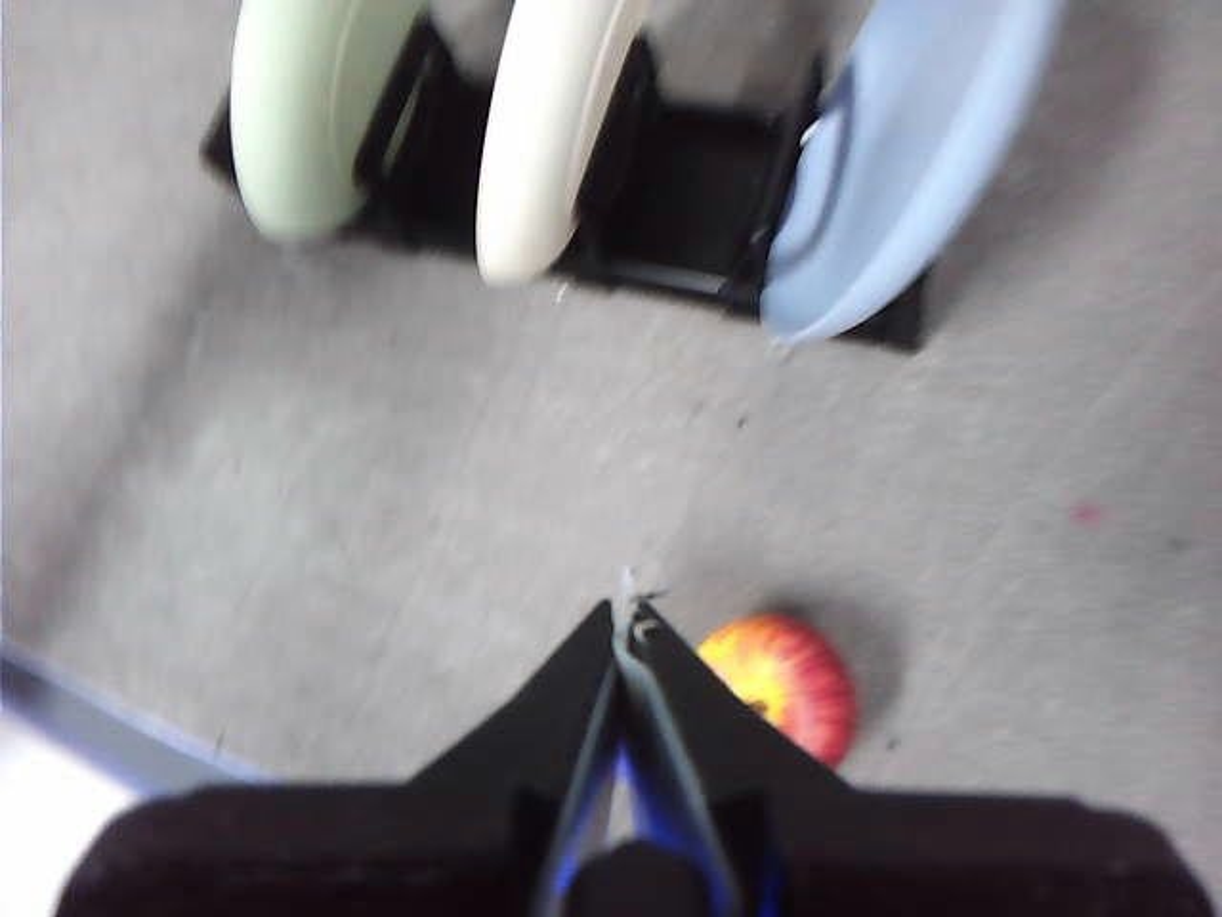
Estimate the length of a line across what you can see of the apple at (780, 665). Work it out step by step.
Actual size ≈ 6.4 cm
Endpoints: (726, 622), (855, 726)
Apparent size = sqrt((855 - 726)^2 + (726 - 622)^2) = 166 px
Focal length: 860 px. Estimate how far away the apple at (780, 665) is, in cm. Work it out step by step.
Distance = focal length * actual size / apparent size = 860 * 6.4 / 166 = 33.2 cm
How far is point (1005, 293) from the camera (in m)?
0.419
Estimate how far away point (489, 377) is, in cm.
48.9
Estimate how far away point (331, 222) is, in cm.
47.3
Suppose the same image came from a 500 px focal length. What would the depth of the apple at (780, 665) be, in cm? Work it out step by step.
Distance = focal length * actual size / apparent size = 500 * 6.4 / 166 = 19.3 cm
